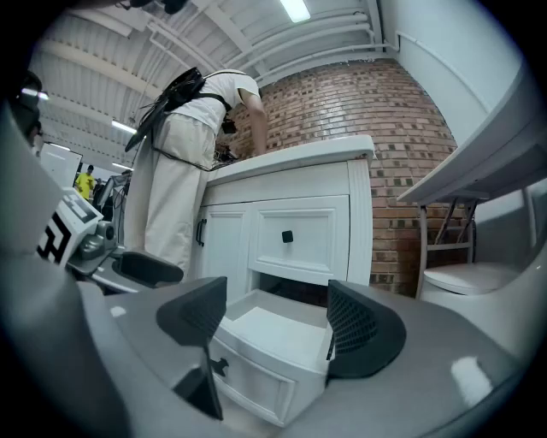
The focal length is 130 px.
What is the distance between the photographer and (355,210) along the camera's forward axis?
10.65 inches

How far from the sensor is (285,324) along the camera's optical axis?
299mm

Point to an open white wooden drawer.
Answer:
[281, 338]

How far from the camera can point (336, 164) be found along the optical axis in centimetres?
30.9

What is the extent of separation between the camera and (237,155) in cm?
130.8

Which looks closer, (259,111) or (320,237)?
(320,237)

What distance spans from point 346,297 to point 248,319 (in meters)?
0.38

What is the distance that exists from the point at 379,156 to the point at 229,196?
2.922 feet

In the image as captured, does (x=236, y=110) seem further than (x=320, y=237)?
Yes

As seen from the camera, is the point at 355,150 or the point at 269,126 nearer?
the point at 355,150

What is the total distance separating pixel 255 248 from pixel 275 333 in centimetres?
24.7

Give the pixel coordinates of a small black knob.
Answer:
[220, 365]

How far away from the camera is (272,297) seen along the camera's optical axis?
0.35 meters

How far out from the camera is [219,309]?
0.08 meters

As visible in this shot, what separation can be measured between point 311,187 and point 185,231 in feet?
1.51

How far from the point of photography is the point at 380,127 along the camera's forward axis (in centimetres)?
62.4

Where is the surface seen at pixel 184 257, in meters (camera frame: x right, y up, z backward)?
(-0.333, -0.151, -0.408)

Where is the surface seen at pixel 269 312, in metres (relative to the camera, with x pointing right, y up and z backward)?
(-0.016, -0.301, -0.353)

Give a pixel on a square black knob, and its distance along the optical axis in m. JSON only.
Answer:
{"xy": [286, 238], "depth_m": 0.335}

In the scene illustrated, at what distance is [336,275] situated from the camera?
27.0 centimetres

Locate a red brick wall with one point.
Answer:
[385,112]
